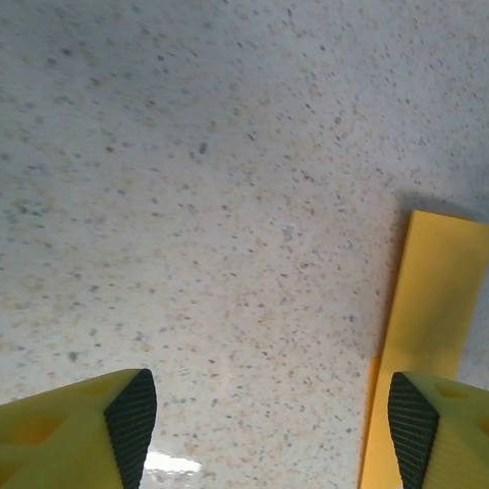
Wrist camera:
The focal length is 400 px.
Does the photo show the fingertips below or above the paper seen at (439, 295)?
Below.

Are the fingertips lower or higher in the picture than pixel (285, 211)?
Lower.

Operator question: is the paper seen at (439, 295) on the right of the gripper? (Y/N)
Y.

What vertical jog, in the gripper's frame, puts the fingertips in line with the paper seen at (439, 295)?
Down: 8.5 centimetres.

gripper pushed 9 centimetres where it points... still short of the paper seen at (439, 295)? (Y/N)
Y.

